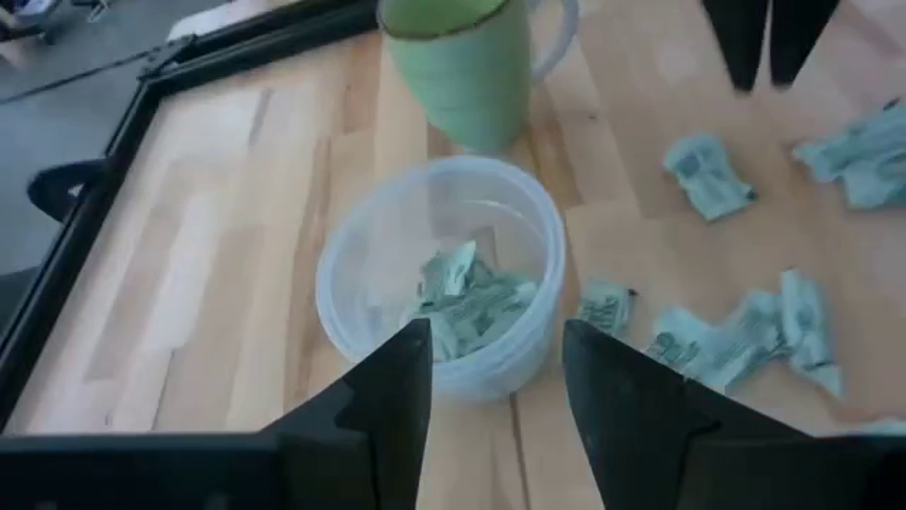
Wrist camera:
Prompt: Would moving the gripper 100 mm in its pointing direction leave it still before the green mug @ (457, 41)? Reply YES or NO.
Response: YES.

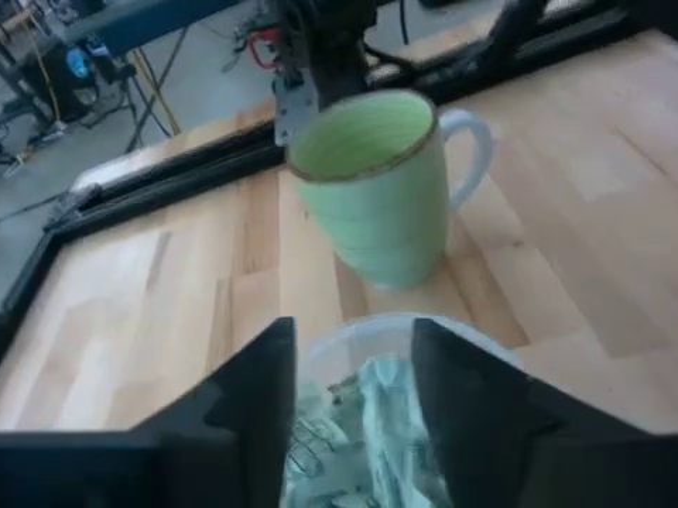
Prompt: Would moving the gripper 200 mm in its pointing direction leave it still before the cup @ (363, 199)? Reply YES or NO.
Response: NO.

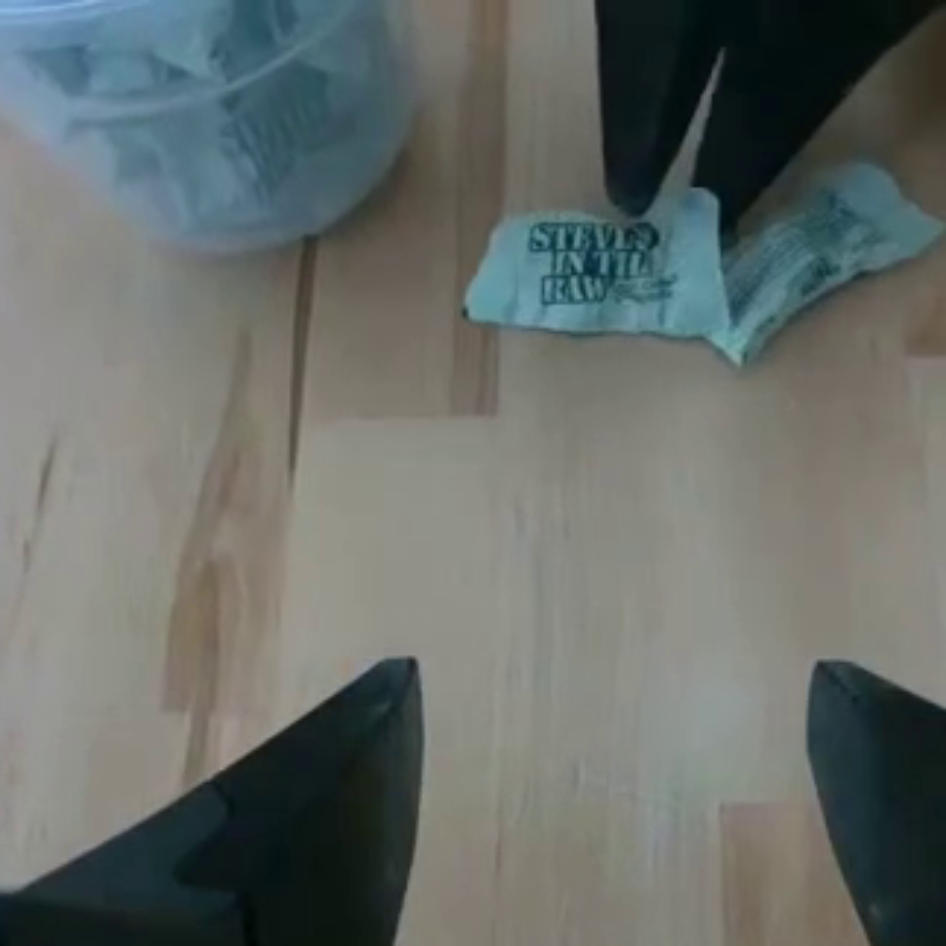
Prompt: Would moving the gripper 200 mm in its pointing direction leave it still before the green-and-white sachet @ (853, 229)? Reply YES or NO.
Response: NO.

